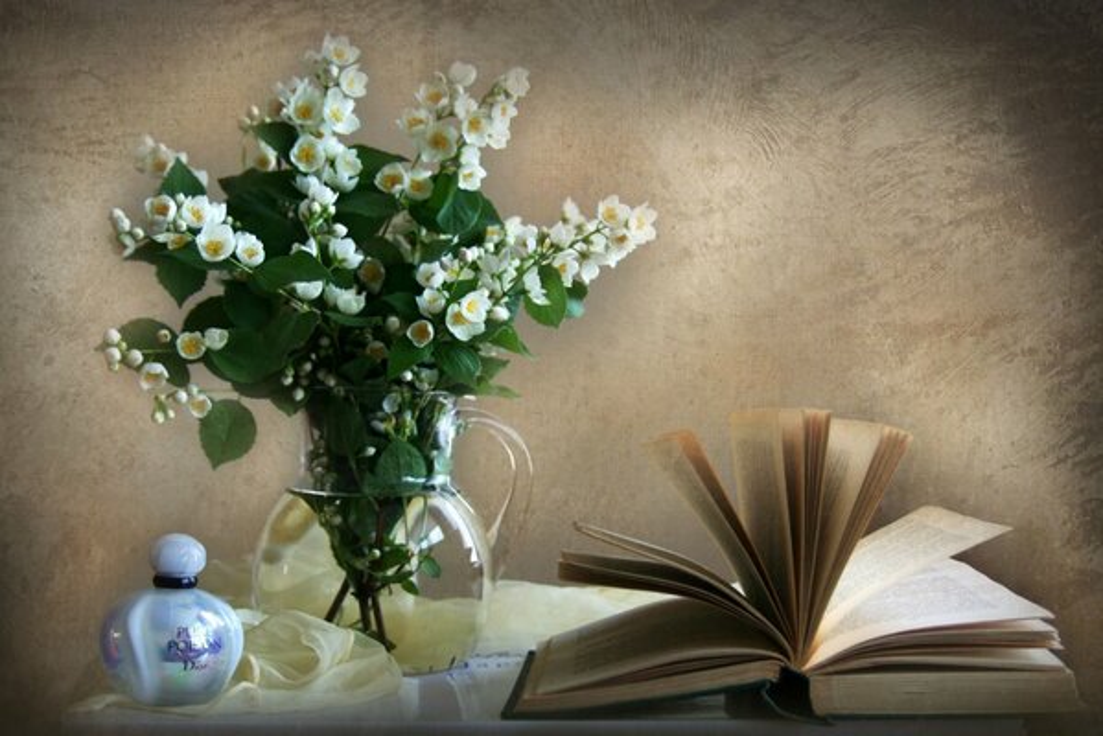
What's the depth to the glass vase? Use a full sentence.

The scene depth at the glass vase is 113.0 centimetres.

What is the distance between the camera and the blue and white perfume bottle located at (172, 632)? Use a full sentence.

The distance from the camera to the blue and white perfume bottle located at (172, 632) is 103.2 centimetres.

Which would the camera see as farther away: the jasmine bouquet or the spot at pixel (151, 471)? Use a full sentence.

For the jasmine bouquet versus the spot at pixel (151, 471), the deeper object is the spot at pixel (151, 471).

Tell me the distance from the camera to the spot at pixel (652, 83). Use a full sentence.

The camera is separated from the spot at pixel (652, 83) by 148.2 centimetres.

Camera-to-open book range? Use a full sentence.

Along the camera's viewing axis, the open book is 105.3 centimetres out.

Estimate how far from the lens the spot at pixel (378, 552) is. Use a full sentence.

In camera coordinates, the spot at pixel (378, 552) has a depth of 112.6 centimetres.

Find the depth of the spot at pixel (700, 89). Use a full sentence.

From the look of it, the spot at pixel (700, 89) is 148.5 centimetres from the camera.

